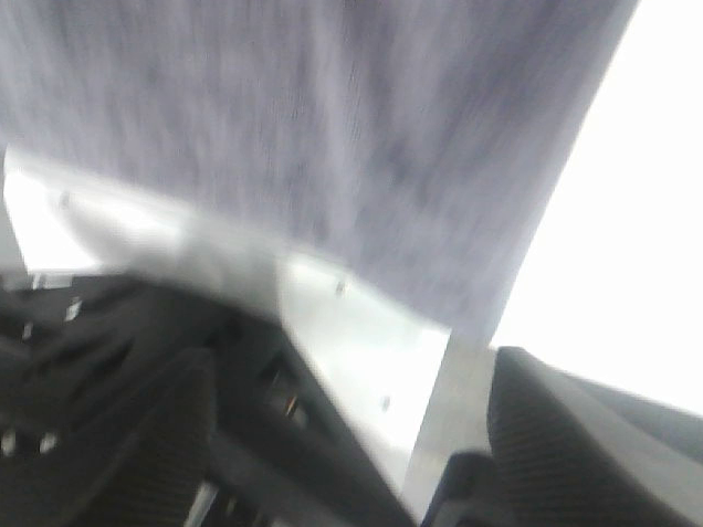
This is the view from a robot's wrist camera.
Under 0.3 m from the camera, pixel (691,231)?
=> Yes.
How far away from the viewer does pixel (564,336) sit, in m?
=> It's roughly 0.221 m from the lens.
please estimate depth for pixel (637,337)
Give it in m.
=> Depth: 0.212 m.
